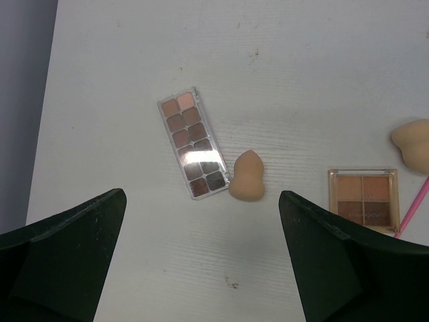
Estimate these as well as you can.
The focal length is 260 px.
Does the TCP fall short of the pink pencil located at (412,208) after 4 cm along its heading? yes
Does the TCP fall short of the long brown eyeshadow palette located at (193,151) after 28 cm along its heading? no
Does the TCP fall short of the square palette located at (363,198) after 10 cm along its heading? no
Sideways distance, fingertips to the long brown eyeshadow palette located at (193,151)? left: 1.7 cm
how much do we shift the wrist sideways to center the fingers on the pink pencil located at (412,208) right: 21.5 cm
How far must I translate sideways so my jaws align with the square palette located at (363,198)? right: 16.6 cm
